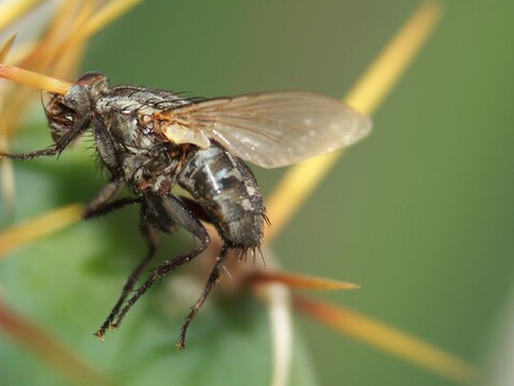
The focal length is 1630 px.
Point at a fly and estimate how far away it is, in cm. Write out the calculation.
Position in the image: (194, 161)
Edge pixels: (6, 155), (369, 129)
Apparent size = sqrt((369 - 6)**2 + (155 - 129)**2) = 364 px
True size ~ 1.1 cm
Depth = focal length * true size / apparent size = 1630 * 1.1 / 364 = 4.9 cm
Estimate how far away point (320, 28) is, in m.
0.06
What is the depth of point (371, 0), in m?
0.06
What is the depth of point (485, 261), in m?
0.06
